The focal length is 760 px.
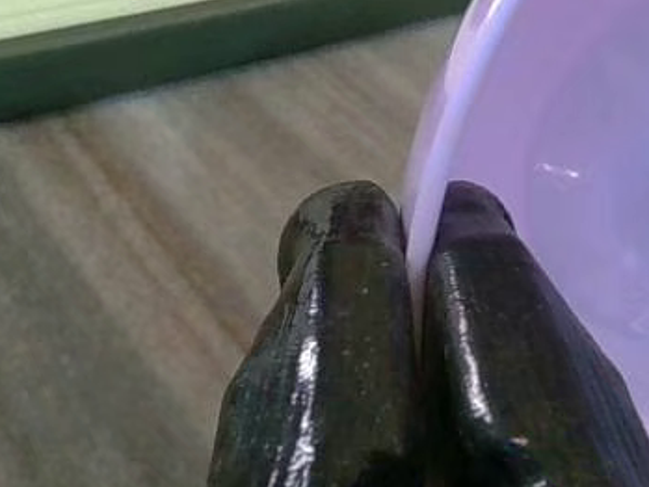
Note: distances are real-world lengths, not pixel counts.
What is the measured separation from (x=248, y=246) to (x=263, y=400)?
0.14m

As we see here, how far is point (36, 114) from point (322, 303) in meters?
0.18

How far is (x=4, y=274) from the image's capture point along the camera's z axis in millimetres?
188

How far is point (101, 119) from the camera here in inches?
8.78

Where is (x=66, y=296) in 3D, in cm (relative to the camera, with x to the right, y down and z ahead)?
(-6.1, 1.2, 18.6)

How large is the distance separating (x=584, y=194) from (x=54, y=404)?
11.9 cm

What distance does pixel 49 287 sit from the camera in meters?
0.19

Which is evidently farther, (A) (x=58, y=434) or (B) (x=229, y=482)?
(A) (x=58, y=434)

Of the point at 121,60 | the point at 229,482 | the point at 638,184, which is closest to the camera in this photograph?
the point at 229,482

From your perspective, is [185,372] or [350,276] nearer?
[350,276]

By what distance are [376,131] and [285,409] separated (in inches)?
7.06

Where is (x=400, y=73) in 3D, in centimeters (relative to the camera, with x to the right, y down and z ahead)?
(2.6, -5.8, 25.1)

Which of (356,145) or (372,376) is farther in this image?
(356,145)

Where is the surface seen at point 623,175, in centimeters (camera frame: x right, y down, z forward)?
(5.1, -1.2, 12.3)

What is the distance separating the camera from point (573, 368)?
0.202ft

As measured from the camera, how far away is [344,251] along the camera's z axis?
73 millimetres

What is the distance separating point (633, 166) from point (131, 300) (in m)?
0.12

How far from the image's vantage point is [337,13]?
0.795 ft

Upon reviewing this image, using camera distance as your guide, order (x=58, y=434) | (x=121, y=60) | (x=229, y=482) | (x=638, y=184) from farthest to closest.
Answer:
(x=121, y=60) → (x=58, y=434) → (x=638, y=184) → (x=229, y=482)

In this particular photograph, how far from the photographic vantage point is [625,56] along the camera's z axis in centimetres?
11.3

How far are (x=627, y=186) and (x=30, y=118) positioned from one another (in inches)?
6.63

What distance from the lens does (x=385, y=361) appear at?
6.3 cm

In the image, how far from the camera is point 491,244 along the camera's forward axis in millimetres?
73
